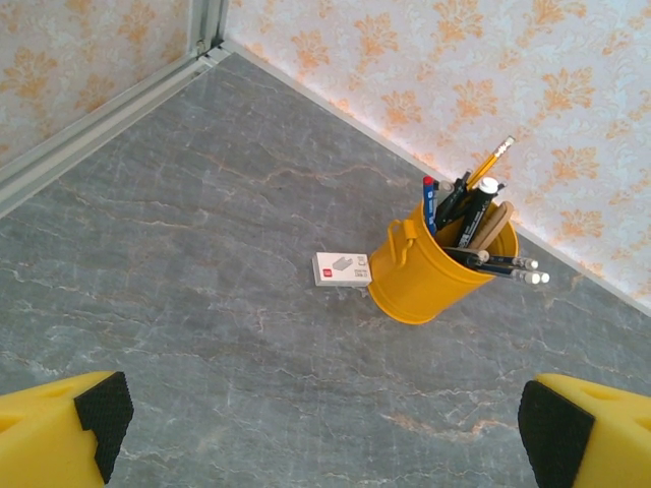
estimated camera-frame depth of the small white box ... 0.390 meters
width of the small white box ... 0.033 meters
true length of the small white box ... 0.058 meters
